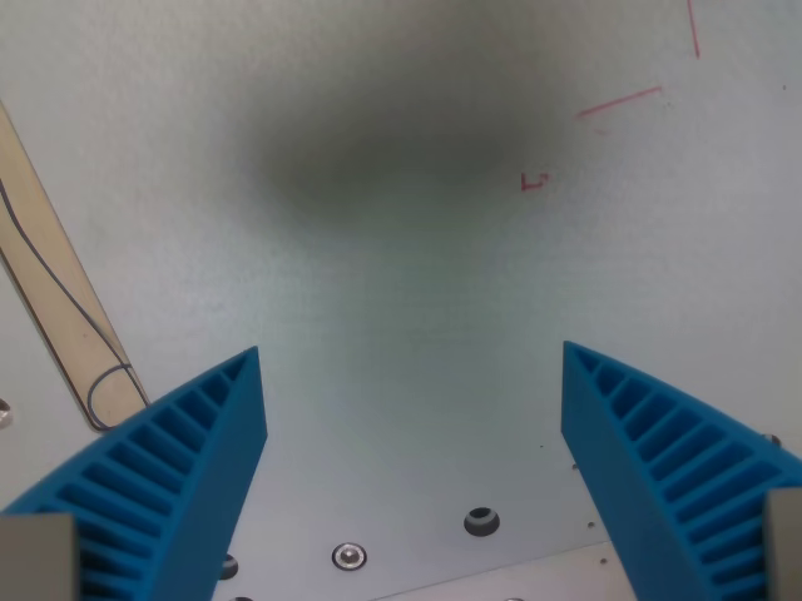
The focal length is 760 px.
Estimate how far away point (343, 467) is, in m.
0.381
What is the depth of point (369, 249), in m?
0.333
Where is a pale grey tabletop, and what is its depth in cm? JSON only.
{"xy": [414, 288], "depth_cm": 34.2}
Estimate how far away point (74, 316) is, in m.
0.342
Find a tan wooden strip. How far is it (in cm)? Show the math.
Location: (58, 268)
Endpoints: (15, 285), (76, 255)
Size in pixels = sqrt((76 - 15)**2 + (285 - 255)**2) = 68 px
Actual size ~ 3.1 cm
Depth = focal length * actual size / size in pixels = 760 * 3.1 / 68 = 34.6 cm
